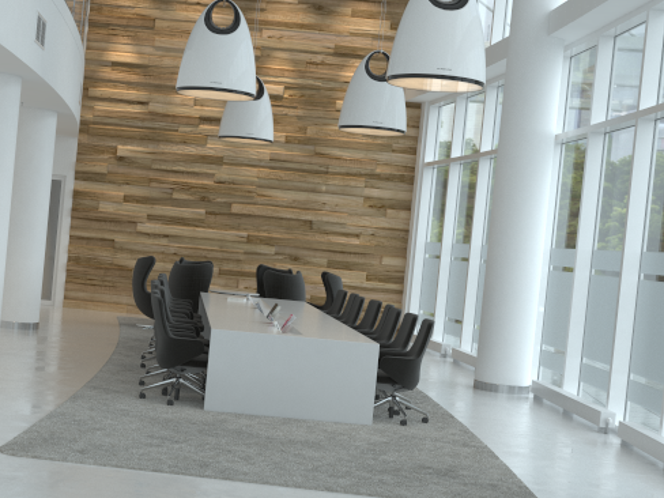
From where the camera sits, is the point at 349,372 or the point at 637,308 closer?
the point at 349,372

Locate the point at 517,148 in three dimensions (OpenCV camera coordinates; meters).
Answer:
(2.20, -1.19, 14.77)

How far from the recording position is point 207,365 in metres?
10.8

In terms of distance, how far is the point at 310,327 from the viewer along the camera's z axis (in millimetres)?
12098

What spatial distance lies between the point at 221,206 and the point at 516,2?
8.40 meters

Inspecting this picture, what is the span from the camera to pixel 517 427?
38.6 feet

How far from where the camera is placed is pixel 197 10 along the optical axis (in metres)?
21.8

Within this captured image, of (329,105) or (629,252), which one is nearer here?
(629,252)

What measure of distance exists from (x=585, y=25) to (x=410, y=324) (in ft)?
14.2

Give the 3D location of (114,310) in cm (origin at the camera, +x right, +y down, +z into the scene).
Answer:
(-395, 113, 2168)

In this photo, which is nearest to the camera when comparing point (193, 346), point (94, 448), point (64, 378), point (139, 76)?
point (94, 448)

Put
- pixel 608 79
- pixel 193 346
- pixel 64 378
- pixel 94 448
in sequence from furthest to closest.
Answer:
pixel 608 79 → pixel 64 378 → pixel 193 346 → pixel 94 448

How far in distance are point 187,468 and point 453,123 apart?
1329cm

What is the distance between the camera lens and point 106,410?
10.00 m

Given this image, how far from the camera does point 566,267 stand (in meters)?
15.0

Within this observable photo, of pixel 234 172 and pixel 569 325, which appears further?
pixel 234 172

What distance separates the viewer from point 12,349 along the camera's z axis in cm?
1397

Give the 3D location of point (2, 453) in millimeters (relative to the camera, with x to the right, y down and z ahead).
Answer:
(-2170, 1350, 7754)

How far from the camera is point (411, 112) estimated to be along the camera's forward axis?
22100mm

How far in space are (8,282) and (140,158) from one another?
227 inches

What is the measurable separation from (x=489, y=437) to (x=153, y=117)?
12.4 meters

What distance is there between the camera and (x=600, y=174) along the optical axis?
554 inches

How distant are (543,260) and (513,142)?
1.74 metres
